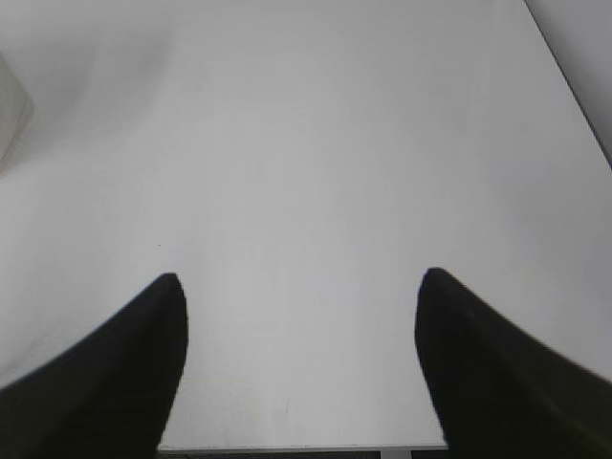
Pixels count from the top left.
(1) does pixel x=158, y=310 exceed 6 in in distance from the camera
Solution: no
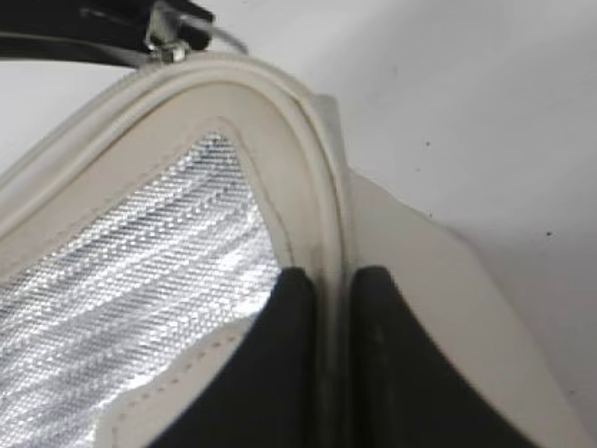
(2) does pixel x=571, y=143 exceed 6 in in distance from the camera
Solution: yes
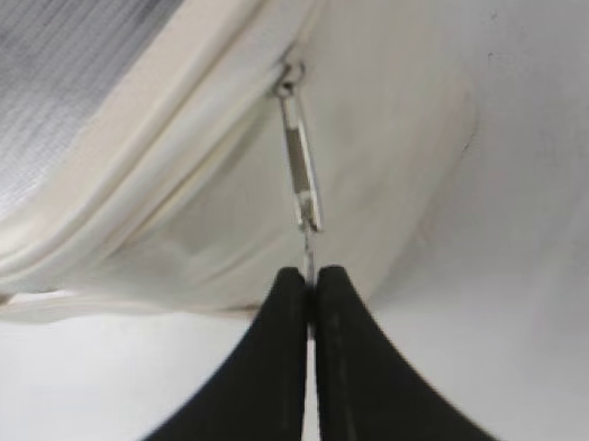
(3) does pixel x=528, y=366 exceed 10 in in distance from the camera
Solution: no
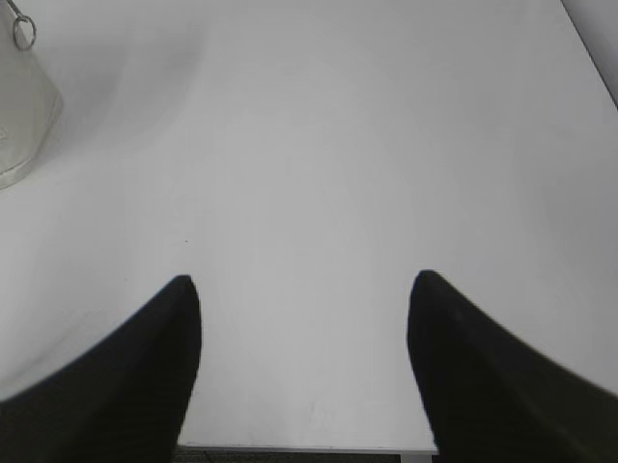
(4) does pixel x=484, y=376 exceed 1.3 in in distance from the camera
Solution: yes
